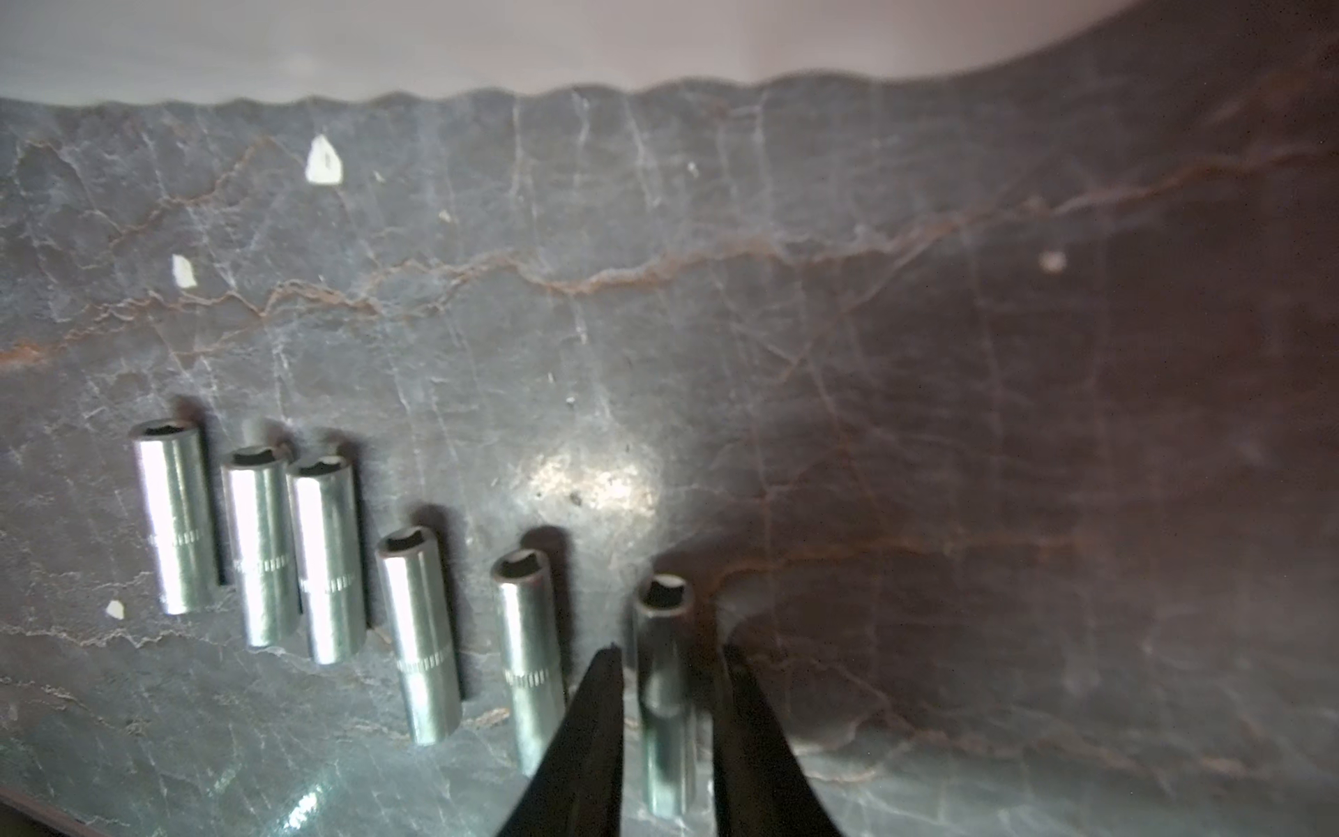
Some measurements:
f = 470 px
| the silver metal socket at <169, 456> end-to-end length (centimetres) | 5 |
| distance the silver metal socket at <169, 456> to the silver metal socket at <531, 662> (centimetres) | 10 |
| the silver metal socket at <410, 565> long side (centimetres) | 5 |
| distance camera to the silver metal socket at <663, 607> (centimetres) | 9 |
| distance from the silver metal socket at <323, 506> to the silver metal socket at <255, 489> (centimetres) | 2 |
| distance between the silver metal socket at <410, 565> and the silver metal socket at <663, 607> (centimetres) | 5 |
